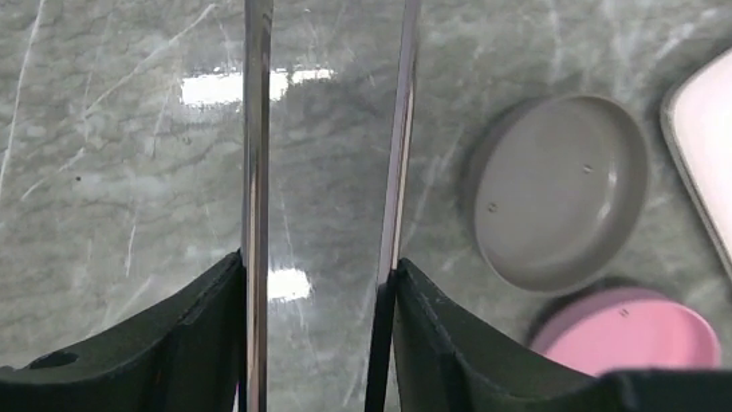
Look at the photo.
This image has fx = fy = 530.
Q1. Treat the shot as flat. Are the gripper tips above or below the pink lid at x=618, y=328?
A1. above

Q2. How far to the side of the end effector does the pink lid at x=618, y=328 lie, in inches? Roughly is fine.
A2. right 7 inches

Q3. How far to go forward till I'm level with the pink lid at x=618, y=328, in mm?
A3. approx. 64 millimeters

